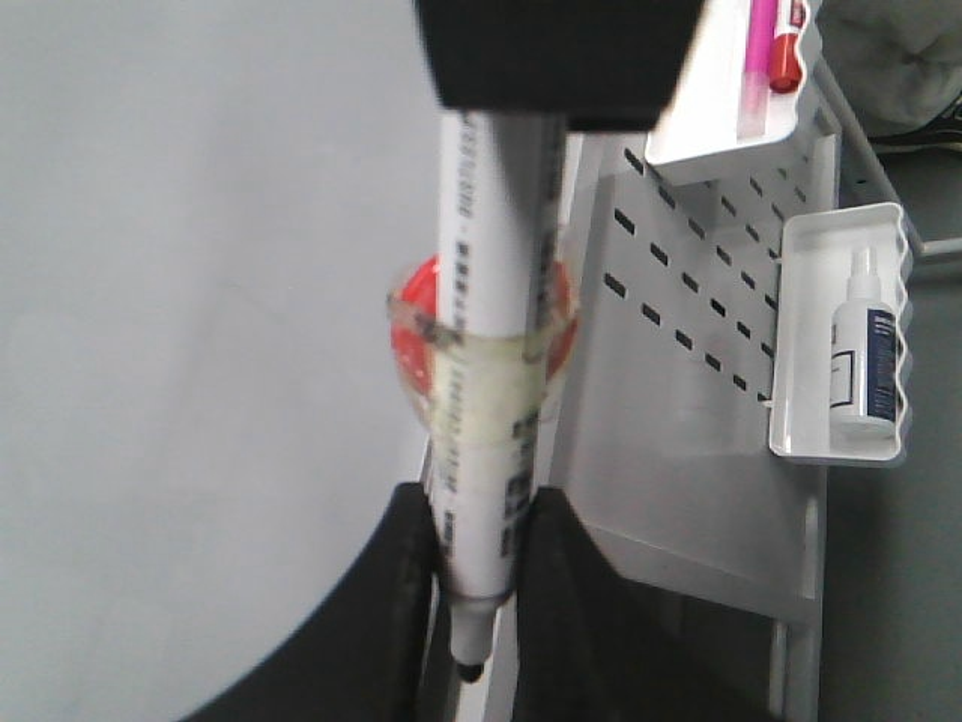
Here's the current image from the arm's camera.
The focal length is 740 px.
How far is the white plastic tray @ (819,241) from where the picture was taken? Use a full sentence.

The distance from the camera to the white plastic tray @ (819,241) comes out to 57.1 centimetres.

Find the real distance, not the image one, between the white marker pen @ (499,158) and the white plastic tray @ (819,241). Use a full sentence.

The segment joining the white marker pen @ (499,158) and the white plastic tray @ (819,241) has a length of 55.2 centimetres.

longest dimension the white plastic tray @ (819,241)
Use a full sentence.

The estimated length of the white plastic tray @ (819,241) is 19.1 centimetres.

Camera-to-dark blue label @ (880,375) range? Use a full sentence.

The distance from the camera to the dark blue label @ (880,375) comes out to 49.3 centimetres.

